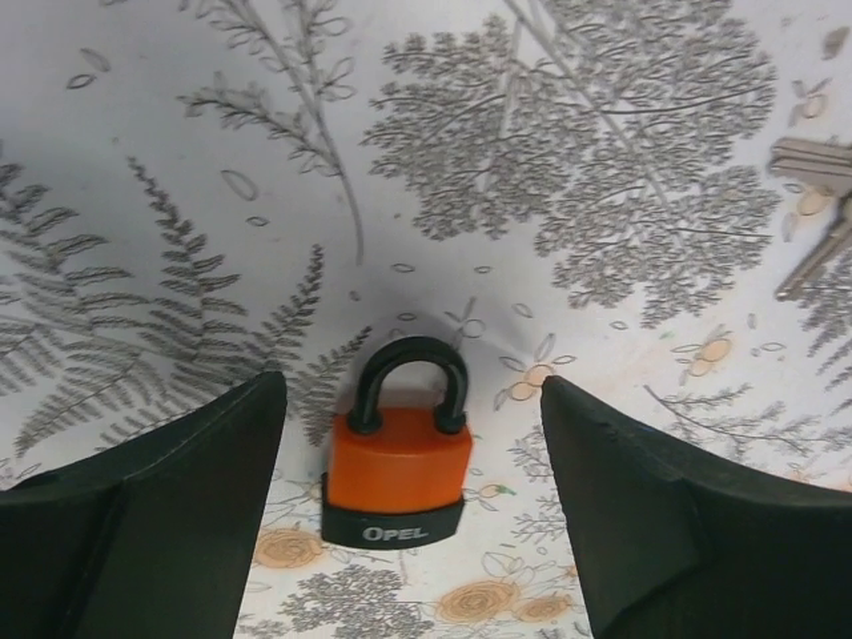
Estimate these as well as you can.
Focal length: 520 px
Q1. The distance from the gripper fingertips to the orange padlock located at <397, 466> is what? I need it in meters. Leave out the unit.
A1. 0.023

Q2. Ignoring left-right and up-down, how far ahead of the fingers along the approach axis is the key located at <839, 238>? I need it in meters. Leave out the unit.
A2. 0.034

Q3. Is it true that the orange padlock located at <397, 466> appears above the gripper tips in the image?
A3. No

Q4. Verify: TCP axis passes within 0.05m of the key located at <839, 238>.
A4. No

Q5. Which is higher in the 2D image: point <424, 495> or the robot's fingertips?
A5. The robot's fingertips

